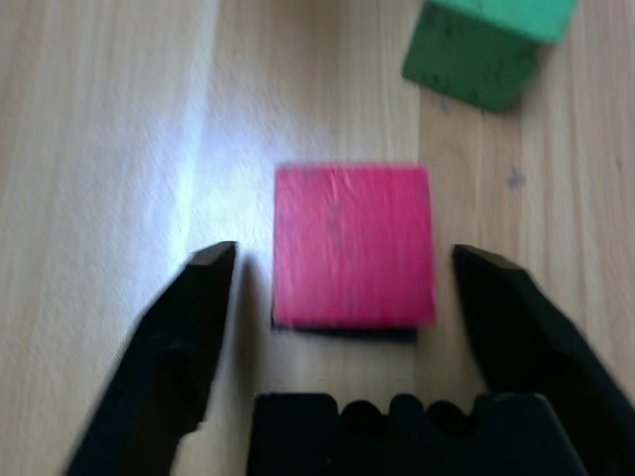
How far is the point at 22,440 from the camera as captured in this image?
122mm

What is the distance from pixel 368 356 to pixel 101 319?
89 mm

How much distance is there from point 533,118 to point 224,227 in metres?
0.118

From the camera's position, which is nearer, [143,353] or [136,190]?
[143,353]

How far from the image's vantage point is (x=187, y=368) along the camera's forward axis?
80mm

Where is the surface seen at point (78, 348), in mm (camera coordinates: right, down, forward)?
(-77, 36, 127)

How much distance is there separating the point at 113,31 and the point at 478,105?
143 millimetres

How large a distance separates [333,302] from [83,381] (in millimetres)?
88

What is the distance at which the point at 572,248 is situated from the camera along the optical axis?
5.15 inches

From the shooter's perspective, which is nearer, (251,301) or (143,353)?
(143,353)

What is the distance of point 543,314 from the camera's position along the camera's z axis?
0.283 ft

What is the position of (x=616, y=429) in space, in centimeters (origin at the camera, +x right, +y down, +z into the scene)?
(5.1, 3.2, 6.6)

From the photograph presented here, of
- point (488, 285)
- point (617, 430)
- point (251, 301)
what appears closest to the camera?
point (617, 430)

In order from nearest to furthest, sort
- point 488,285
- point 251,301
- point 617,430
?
point 617,430, point 488,285, point 251,301

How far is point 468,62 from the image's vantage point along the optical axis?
13.0cm

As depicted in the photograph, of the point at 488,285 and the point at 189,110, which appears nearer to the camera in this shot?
the point at 488,285

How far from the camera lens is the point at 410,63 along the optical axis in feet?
0.460

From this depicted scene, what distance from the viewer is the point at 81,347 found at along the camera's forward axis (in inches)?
5.02

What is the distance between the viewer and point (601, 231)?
0.431 ft

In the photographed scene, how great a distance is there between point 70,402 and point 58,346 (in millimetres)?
18

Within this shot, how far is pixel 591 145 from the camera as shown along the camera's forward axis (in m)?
0.138

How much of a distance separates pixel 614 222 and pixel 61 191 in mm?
194

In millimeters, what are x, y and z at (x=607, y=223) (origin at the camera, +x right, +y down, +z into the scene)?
(101, -5, 132)
